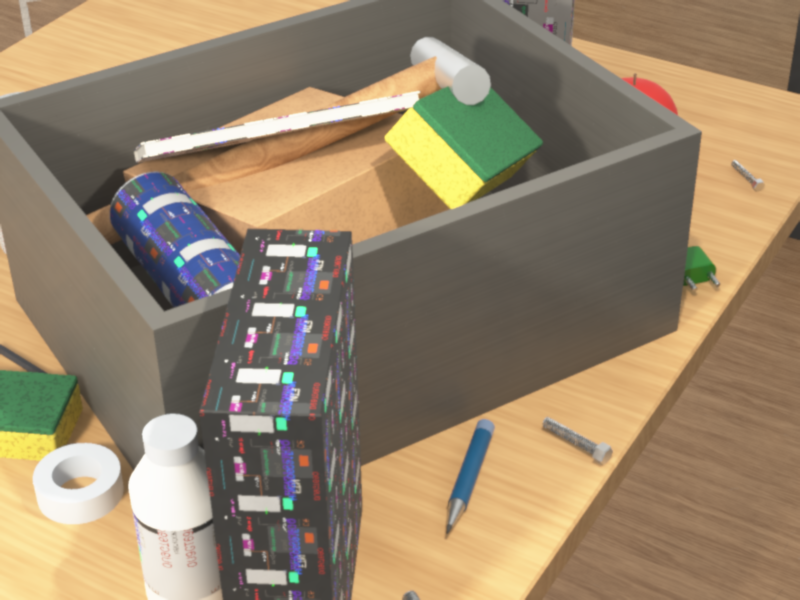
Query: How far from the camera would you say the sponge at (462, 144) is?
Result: 97.5 centimeters
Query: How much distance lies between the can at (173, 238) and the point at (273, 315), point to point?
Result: 19.6 centimeters
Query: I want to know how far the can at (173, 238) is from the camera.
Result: 95.4 centimeters
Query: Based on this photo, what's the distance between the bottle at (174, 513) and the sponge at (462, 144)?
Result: 30.3 centimeters
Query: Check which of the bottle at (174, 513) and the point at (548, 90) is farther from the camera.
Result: the point at (548, 90)
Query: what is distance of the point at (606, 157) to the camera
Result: 98.8 centimeters
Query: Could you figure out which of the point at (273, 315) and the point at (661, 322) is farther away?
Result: the point at (661, 322)
